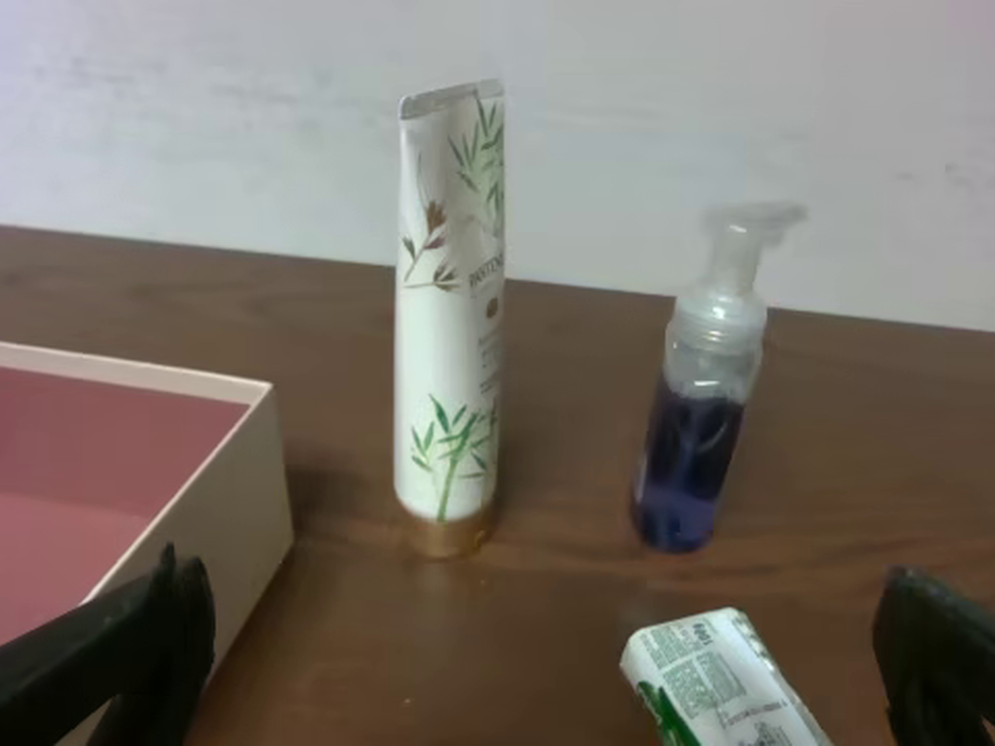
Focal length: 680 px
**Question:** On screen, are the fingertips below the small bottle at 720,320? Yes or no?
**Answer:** Yes.

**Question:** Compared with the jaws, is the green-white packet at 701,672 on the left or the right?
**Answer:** For alignment with the green-white packet at 701,672, the direction of travel is right.

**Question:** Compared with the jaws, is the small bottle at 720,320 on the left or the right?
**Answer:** For alignment with the small bottle at 720,320, the direction of travel is right.

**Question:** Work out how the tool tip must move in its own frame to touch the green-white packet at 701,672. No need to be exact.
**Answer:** In the tool frame, the offset from the fingertips to the green-white packet at 701,672 is 6 cm to the right, 13 cm down and 11 cm forward.

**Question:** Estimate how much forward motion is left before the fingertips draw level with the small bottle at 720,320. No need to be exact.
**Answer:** Along the tool axis, the small bottle at 720,320 sits beyond the tool tip by 21 cm.

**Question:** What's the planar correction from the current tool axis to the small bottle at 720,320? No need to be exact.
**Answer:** The sideways and vertical offset from the gripper's axis to the small bottle at 720,320 is 8 cm to the right and 3 cm down.

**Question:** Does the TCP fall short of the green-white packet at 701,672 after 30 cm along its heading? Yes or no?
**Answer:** No

